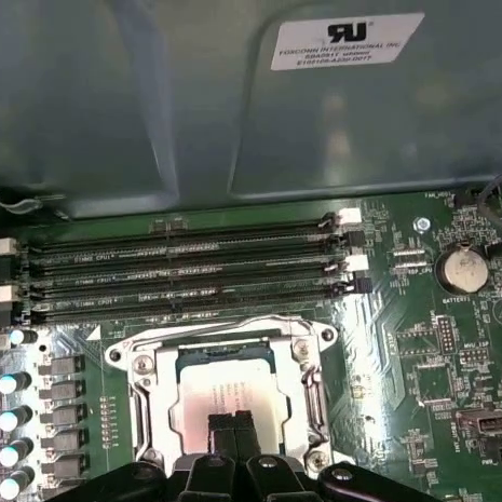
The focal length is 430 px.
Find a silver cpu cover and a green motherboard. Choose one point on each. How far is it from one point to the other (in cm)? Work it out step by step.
Silver cpu cover: at (275, 383), depth ~ 18.2 cm
Green motherboard: at (438, 394), depth ~ 18.9 cm
Gap in the image plane ~ 7.4 cm
Depth gap = 18.9 - 18.2 = 0.7 cm
Distance = sqrt(gap in the image plane**2 + depth gap**2) = sqrt(7.4**2 + 0.7**2) = 7.4 cm
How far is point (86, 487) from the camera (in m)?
0.098
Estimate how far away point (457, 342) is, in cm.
19.3
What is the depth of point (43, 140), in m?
0.129
